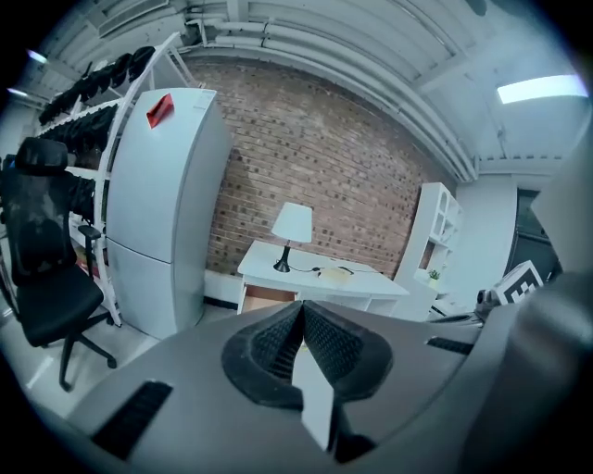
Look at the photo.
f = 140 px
<question>If you stretched a string from the surface at (253,242) straight to the surface at (363,254), how long would it be in feet?</question>
<answer>3.8 ft</answer>
<question>Can you tell if the surface at (370,155) is more than 9 ft away from the camera? Reply YES or NO.</question>
<answer>NO</answer>
<question>Please give distance of the surface at (370,155) from the surface at (377,218). I need it in feet.</question>
<answer>2.2 ft</answer>
<question>Estimate the distance between the camera and the surface at (377,218). I need it in feet.</question>
<answer>4.6 ft</answer>
<question>From the camera, how far is the surface at (364,241) in feet?</question>
<answer>4.7 ft</answer>
